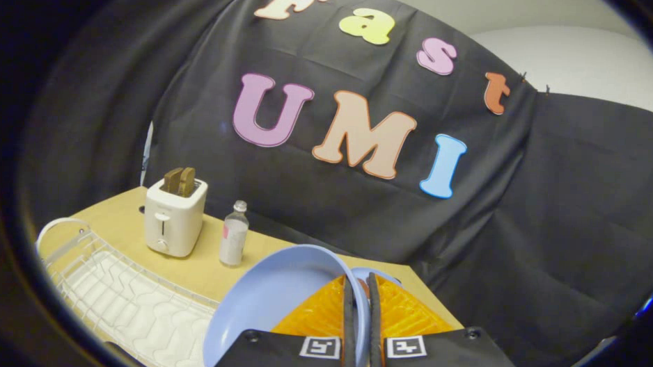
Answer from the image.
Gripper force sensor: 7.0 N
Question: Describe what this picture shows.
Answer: A gripper holds a light blue dish over a table with a white toaster, a clear bottle and a white rack, in front of a black backdrop with colourful letters.

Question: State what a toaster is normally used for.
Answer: Toasting slices of bread

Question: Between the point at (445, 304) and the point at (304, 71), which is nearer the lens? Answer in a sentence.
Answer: Of the point at (304, 71) and the point at (445, 304), the shallower in depth is the point at (304, 71).

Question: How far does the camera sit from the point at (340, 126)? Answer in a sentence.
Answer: Relative to the camera, the point at (340, 126) sits at a depth of 895mm.

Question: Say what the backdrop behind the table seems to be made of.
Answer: It seems to be made of black fabric.

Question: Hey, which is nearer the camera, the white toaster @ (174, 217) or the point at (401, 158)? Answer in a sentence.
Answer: In this photo, of the white toaster @ (174, 217) and the point at (401, 158), the one closer to the camera is the white toaster @ (174, 217).

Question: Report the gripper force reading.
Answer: The gripper force reading is 7.0 N.

